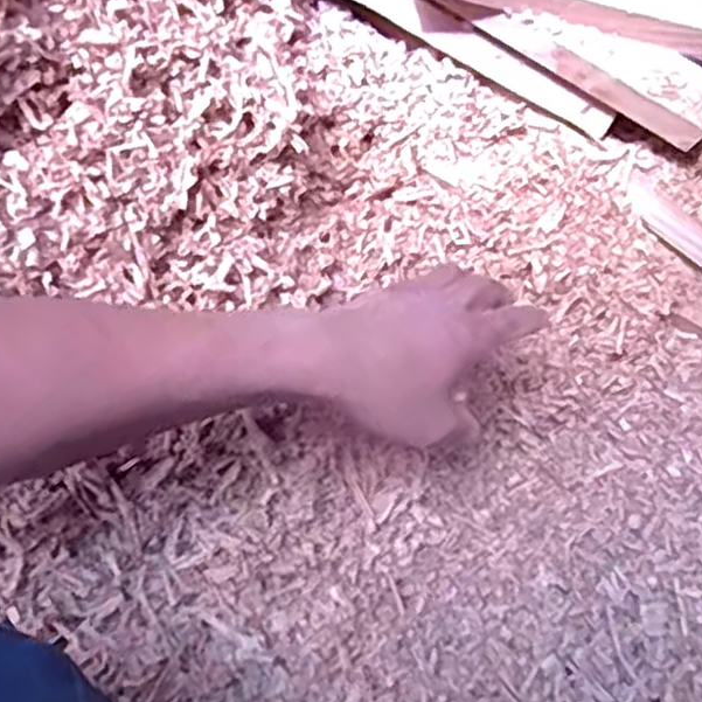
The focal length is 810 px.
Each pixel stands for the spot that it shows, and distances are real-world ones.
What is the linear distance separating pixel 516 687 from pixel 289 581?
0.16 meters

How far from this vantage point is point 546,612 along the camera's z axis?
56.4 cm

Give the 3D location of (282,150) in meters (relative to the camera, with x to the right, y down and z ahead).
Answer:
(-0.048, -0.141, 0.565)

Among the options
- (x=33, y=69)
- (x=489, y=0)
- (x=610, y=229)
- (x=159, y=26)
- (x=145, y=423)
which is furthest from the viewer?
(x=610, y=229)

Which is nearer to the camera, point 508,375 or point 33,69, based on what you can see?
point 33,69

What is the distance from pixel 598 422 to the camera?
0.67 metres

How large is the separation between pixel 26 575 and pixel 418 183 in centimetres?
40.9

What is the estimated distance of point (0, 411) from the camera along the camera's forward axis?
0.31m

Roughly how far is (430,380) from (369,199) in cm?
27.4

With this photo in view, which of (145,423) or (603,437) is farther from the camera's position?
(603,437)

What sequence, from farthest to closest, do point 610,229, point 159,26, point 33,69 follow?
1. point 610,229
2. point 159,26
3. point 33,69

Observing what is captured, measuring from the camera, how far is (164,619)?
52.8 centimetres

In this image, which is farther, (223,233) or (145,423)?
(223,233)

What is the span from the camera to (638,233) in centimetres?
67.9

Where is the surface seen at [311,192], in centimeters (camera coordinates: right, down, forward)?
(-3.0, -12.2, 62.2)

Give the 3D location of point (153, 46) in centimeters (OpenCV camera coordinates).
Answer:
(-12.8, -19.8, 52.5)

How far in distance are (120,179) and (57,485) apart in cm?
19.5

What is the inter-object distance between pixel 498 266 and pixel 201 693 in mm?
386

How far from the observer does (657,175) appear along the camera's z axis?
26.33 inches

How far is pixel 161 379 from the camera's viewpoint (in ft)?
1.14

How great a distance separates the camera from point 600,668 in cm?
53.2

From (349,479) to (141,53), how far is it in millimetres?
314

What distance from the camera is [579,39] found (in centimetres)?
62.1
